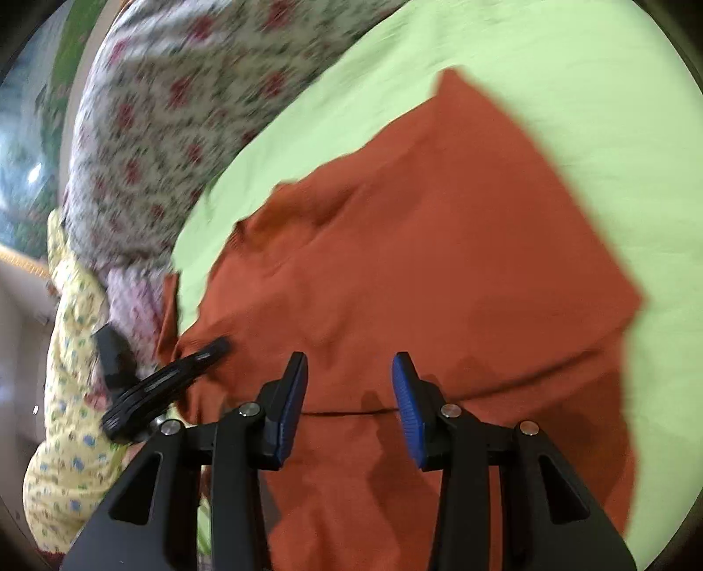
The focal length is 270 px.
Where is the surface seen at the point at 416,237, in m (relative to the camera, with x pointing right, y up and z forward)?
(0.043, 0.033, 0.169)

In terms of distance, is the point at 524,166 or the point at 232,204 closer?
the point at 524,166

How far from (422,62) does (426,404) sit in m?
0.293

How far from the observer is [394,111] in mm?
213

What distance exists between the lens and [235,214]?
36.5cm

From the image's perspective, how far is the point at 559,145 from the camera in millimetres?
112

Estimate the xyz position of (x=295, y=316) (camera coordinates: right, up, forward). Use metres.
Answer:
(-0.047, -0.023, 0.232)

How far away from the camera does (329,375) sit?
0.196 m

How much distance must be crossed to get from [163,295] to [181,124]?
1.223 feet

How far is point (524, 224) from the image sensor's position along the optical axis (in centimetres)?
12.3

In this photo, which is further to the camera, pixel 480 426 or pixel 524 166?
pixel 524 166

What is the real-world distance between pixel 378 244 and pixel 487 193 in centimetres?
8.4

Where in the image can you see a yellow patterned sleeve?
(66, 439)

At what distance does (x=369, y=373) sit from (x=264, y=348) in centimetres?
12.5

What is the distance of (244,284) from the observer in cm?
31.6

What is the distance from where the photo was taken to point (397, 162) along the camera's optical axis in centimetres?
18.7

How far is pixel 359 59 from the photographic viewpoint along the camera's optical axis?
0.237 metres

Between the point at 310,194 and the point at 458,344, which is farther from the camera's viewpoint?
the point at 310,194
